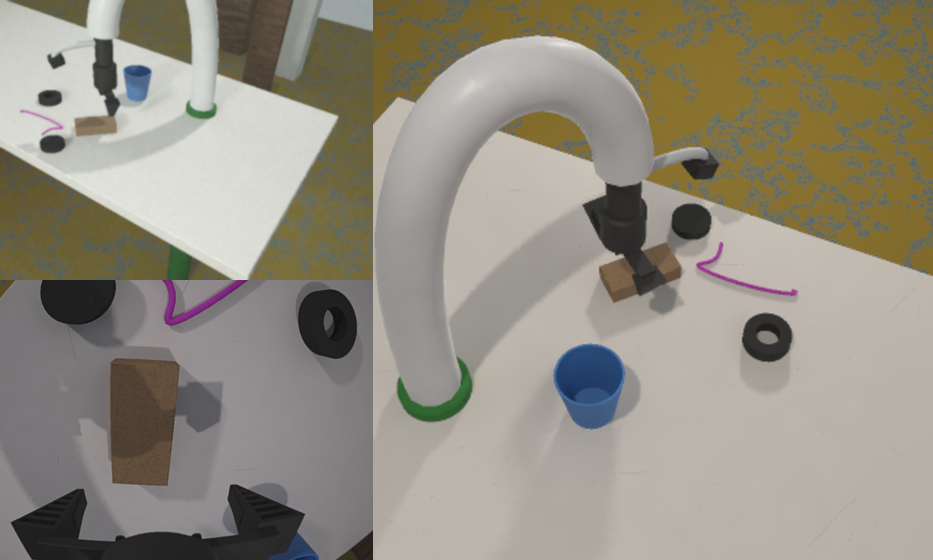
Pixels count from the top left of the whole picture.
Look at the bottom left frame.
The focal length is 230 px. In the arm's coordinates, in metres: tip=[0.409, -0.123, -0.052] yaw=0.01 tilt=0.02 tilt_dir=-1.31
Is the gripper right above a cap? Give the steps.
Cap: at (78, 288)
Where the gripper would land: (155, 466)
Offset right in the picture ≈ -0.053 m
Offset up in the picture ≈ 0.141 m
Picture right, in the arm's axes = (cos(yaw), sin(yaw)) = (cos(0.01), sin(0.01)) = (1.000, 0.010)
Picture up, in the arm's axes = (-sin(yaw), cos(yaw)) = (-0.010, 1.000)
Move = offset right × picture right + offset up × picture up = -0.053 × (1.000, 0.010) + 0.141 × (-0.010, 1.000) = (-0.054, 0.140) m
Goal = tip + move = (0.409, -0.123) + (-0.054, 0.140) = (0.355, 0.017) m
Length of the move = √((-0.054)² + 0.140²) = 0.150 m
Lined up (within 0.02 m)? 0.150 ≥ 0.02, so no
